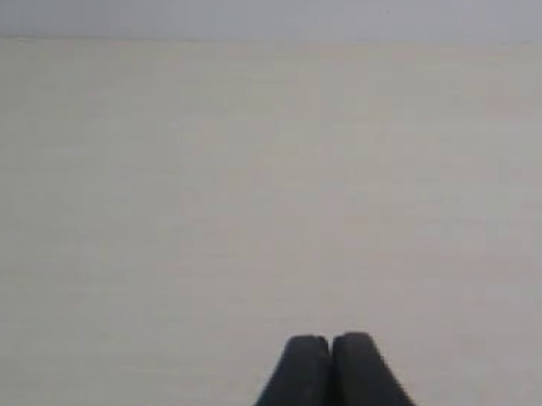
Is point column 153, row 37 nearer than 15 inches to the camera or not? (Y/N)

N

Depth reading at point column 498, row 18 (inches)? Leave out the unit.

25.7

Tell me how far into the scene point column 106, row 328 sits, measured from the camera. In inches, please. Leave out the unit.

14.6

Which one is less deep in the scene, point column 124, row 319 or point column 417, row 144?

point column 124, row 319

